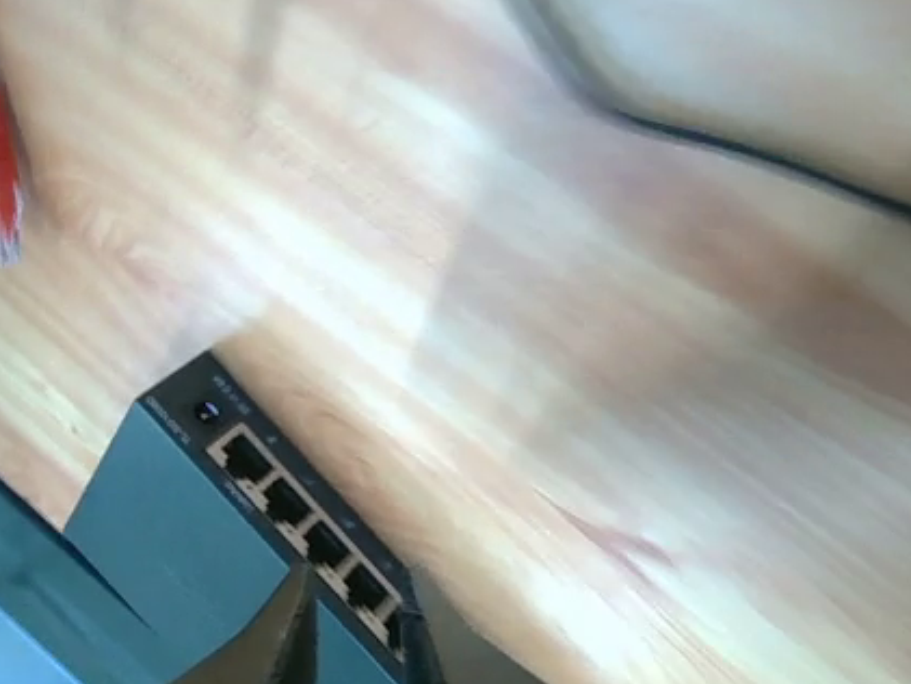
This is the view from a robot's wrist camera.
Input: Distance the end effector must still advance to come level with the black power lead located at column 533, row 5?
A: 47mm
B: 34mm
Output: A
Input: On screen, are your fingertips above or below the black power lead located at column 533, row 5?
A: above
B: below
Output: B
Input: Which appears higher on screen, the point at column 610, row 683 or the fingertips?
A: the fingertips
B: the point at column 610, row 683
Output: A
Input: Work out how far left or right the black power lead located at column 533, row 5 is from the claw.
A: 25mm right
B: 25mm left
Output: A
